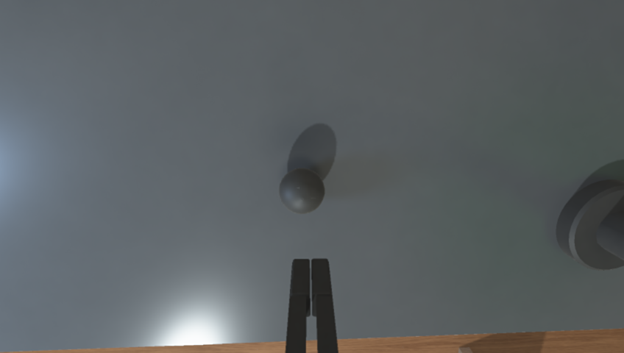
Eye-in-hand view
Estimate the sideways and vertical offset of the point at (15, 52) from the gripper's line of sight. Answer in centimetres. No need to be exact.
23 to the left, 11 up

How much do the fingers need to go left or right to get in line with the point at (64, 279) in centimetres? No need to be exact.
24 to the left

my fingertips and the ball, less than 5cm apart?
No.

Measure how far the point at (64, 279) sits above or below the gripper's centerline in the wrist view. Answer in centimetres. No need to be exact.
10 down

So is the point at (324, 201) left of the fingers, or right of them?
right

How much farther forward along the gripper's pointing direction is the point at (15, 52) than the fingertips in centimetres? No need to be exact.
14

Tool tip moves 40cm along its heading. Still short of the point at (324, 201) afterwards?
No.

